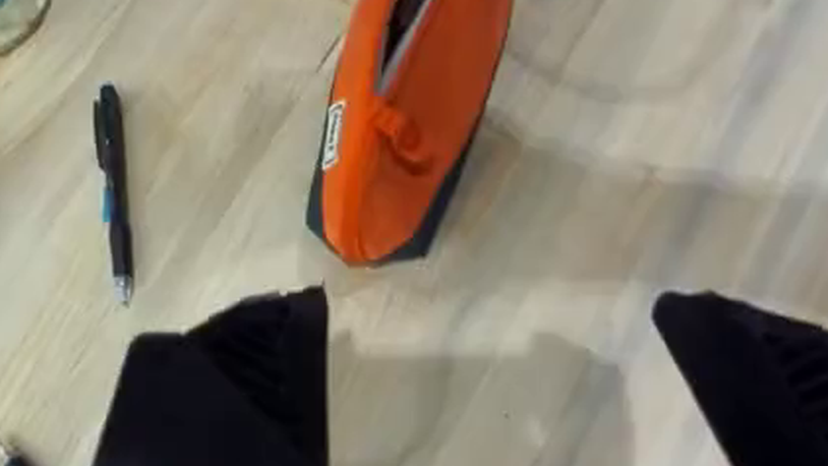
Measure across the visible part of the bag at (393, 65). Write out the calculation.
True size ≈ 8.5 cm
Endpoints: (341, 48), (487, 96)
Apparent size = √((487 − 341)² + (96 − 48)²) = 154 px
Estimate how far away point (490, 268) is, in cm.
42.2
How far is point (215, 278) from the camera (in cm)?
43.4
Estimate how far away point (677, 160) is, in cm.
42.8
